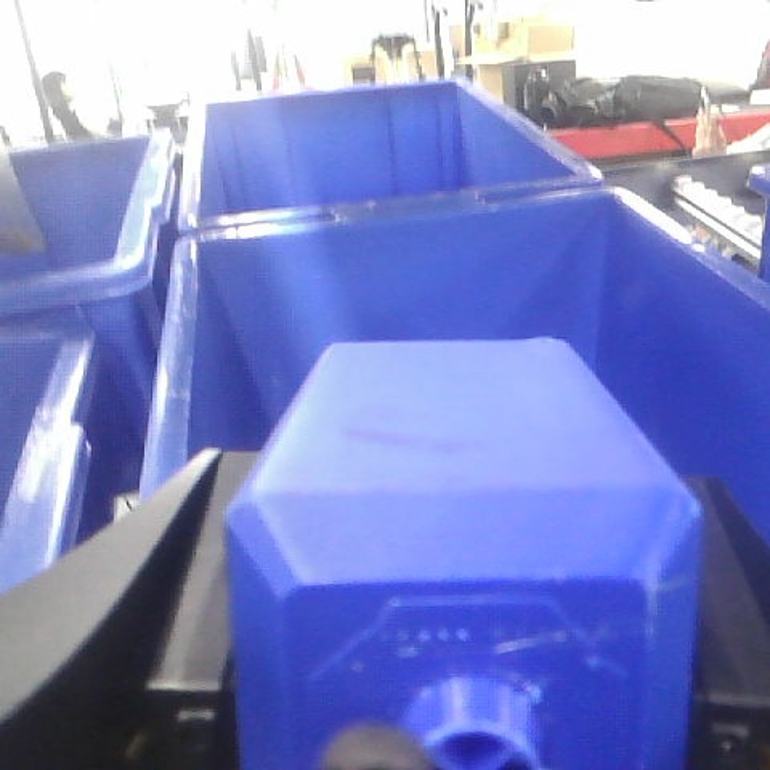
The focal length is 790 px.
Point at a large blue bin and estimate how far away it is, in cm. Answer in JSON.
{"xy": [313, 151], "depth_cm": 103.5}
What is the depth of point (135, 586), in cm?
7.9
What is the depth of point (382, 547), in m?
0.07
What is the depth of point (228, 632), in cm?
8.2
